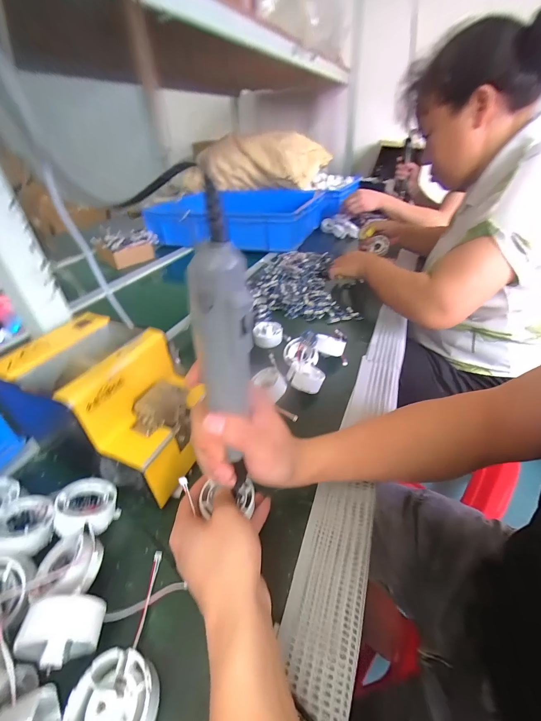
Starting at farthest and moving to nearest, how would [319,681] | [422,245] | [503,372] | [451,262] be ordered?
[422,245]
[503,372]
[451,262]
[319,681]

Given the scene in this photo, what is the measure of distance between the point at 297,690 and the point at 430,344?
629 mm

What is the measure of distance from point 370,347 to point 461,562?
333 mm

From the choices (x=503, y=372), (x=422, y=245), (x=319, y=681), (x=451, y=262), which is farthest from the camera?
(x=422, y=245)

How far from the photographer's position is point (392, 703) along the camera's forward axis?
34.3 cm

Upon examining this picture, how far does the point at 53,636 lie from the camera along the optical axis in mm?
204

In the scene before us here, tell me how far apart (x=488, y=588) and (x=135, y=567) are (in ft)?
1.268

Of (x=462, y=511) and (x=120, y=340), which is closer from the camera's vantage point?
(x=120, y=340)

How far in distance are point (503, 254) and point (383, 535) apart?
0.496 m

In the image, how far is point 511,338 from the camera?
0.584 metres

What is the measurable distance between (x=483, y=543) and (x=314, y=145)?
1.578 metres

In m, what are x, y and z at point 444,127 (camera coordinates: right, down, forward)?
(0.323, -0.432, 0.544)

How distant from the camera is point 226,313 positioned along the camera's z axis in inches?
7.06

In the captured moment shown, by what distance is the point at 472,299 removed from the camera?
0.510 m

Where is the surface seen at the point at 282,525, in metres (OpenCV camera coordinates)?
(0.012, 0.170, 0.303)

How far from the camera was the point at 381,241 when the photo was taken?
820mm

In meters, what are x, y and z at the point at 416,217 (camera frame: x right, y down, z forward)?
(0.539, -0.528, 1.085)

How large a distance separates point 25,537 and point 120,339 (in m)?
0.218

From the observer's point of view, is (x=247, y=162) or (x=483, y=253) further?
(x=247, y=162)

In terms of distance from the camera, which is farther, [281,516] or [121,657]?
[281,516]

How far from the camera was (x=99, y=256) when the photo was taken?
97.2 cm

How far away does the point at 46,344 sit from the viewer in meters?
0.322

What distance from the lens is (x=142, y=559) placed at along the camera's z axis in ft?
0.927
